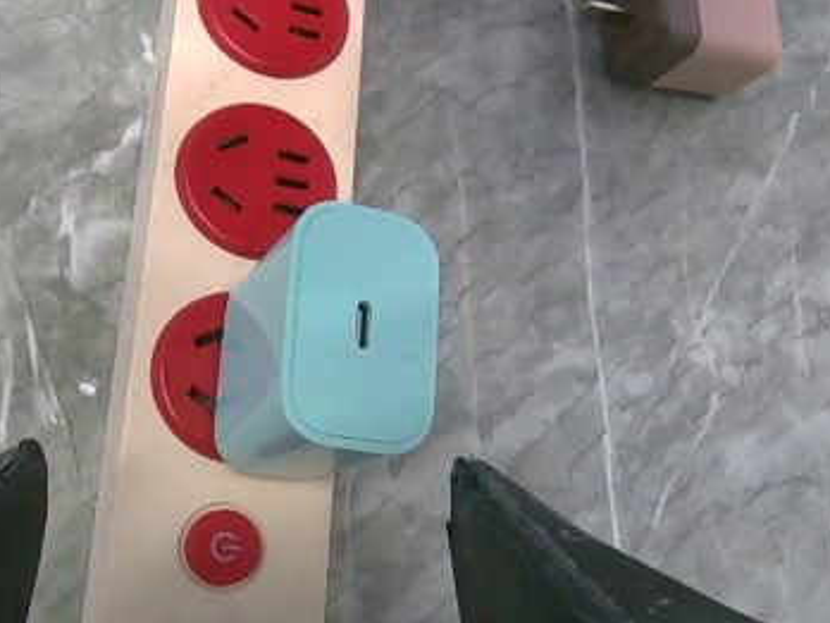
- Quick one: is the gripper right or left of the brown-pink adapter in the frame?
= left
- Taking the teal charger as the reference point, is the brown-pink adapter to the right or to the left in the picture?
= right
- To put the brown-pink adapter at the teal charger, which way in the frame must it move? Answer with up or down.
= down
